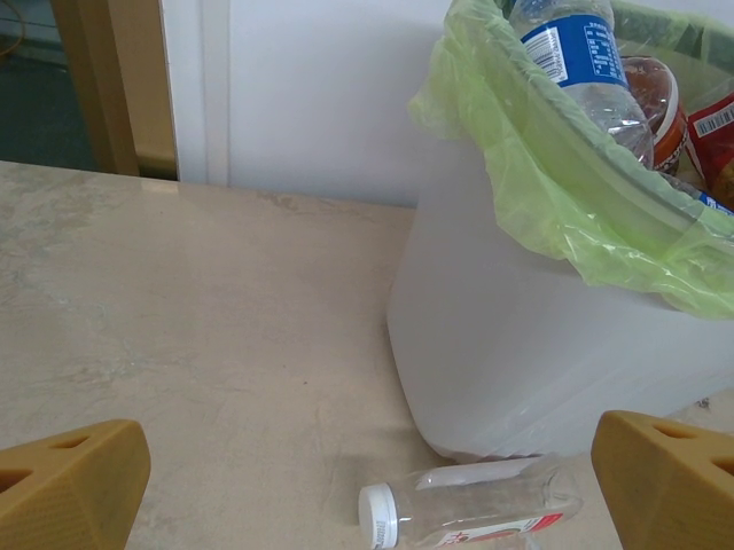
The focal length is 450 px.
**Question:** Does pixel (367, 169) or pixel (641, 105) sit farther from the camera? Tell me briefly.
**Answer:** Looks like pixel (367, 169).

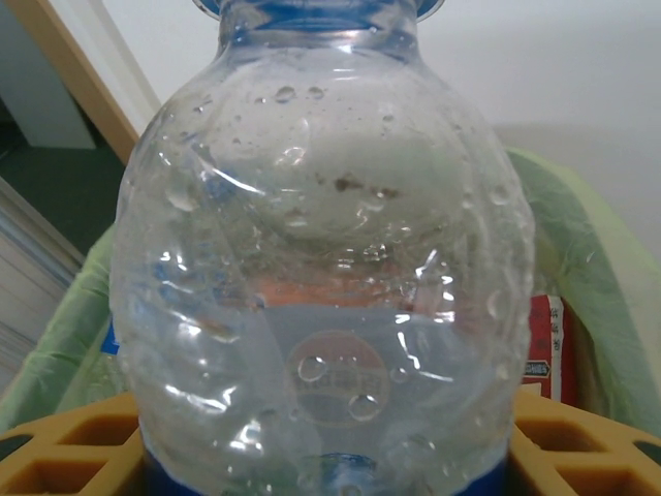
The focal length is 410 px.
**Question:** Does pixel (72, 219) or pixel (611, 43) sit farther from the camera? Tell me briefly.
**Answer:** Looks like pixel (72, 219).

